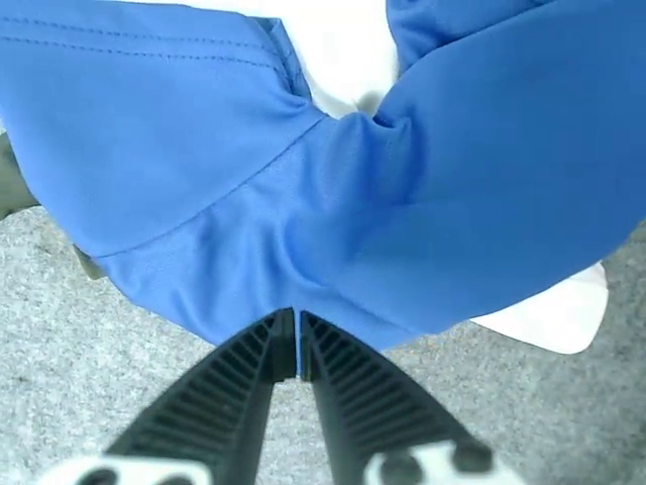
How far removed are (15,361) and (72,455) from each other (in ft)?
0.211

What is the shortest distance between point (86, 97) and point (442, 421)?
15.5 cm

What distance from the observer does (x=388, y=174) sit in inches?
5.78

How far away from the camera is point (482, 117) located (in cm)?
13.4

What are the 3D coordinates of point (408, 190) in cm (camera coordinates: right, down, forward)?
(2.7, -1.6, 14.2)

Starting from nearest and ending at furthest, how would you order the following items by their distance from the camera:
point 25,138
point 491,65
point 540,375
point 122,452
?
point 122,452
point 491,65
point 25,138
point 540,375

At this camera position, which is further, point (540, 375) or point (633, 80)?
point (540, 375)

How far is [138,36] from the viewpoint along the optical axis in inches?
6.32

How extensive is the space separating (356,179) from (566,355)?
0.507 feet

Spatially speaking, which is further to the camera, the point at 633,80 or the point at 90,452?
the point at 90,452

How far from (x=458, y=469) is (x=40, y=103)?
16.8cm

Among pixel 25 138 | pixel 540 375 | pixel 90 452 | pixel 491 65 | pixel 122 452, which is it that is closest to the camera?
pixel 122 452

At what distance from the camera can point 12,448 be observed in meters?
0.270

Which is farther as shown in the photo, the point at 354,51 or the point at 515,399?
the point at 515,399

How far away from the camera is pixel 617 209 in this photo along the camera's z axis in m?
0.159

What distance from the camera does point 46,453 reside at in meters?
0.268

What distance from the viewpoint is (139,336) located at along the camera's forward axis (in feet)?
0.814

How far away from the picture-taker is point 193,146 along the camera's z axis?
16.9 centimetres

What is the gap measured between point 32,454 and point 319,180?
24.8 centimetres

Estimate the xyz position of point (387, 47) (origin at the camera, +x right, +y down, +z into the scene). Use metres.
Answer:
(0.024, -0.072, 0.168)

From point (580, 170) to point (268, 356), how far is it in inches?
4.47

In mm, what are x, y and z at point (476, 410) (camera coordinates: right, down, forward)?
(82, 88, 240)

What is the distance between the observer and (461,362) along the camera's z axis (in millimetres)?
236
